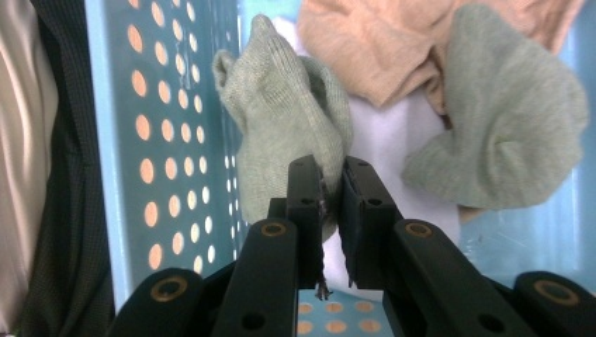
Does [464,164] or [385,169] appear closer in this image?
[464,164]

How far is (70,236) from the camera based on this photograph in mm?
213

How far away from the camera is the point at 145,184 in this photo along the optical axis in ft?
0.344

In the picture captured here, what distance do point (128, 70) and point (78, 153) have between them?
139mm

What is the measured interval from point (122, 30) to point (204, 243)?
0.311 feet

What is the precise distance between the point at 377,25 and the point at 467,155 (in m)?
0.074

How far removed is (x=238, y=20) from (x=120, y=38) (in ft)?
0.278

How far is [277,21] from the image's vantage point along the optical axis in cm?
15.8

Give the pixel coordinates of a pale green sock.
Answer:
[284,132]

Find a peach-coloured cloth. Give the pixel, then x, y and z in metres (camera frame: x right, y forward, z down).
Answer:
(373,48), at (0.035, 0.141, -0.056)

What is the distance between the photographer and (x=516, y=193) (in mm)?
128

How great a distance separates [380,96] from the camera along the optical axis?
13.5 cm

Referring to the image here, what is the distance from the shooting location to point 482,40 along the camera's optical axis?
0.116 meters

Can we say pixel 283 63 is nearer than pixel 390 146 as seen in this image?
Yes

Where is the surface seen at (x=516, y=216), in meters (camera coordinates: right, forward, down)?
(0.118, 0.163, 0.026)

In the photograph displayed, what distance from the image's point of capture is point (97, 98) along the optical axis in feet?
0.300

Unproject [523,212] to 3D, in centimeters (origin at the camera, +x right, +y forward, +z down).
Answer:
(12.1, 16.3, 2.4)

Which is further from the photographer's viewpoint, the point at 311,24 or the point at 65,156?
the point at 65,156

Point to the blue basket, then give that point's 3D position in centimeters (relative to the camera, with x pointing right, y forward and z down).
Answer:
(175,141), at (-5.0, 12.6, -1.1)

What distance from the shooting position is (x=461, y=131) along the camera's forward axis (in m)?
0.117
